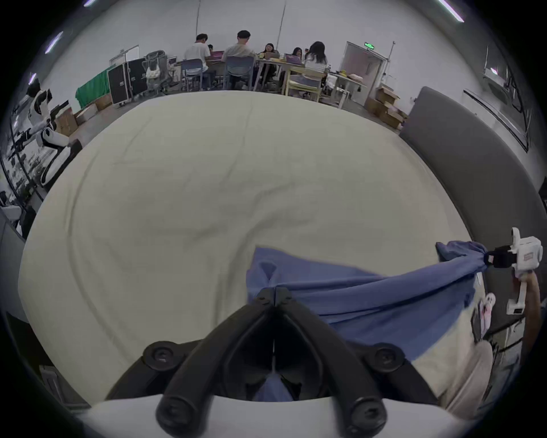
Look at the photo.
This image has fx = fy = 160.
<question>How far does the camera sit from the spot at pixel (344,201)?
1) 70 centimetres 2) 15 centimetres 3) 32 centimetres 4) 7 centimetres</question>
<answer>3)</answer>
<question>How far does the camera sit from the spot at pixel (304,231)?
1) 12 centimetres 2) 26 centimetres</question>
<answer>2)</answer>
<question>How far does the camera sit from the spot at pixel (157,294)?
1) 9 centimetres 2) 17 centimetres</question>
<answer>2)</answer>
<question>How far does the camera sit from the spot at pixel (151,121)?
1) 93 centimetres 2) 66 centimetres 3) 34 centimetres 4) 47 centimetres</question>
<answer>4)</answer>
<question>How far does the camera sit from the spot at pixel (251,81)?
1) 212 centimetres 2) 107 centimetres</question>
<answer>1)</answer>
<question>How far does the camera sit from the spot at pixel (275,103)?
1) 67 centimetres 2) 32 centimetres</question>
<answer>1)</answer>
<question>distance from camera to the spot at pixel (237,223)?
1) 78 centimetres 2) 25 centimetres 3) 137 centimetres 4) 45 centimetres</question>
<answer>2)</answer>
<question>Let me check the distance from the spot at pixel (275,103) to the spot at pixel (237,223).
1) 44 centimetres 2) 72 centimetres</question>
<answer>2)</answer>
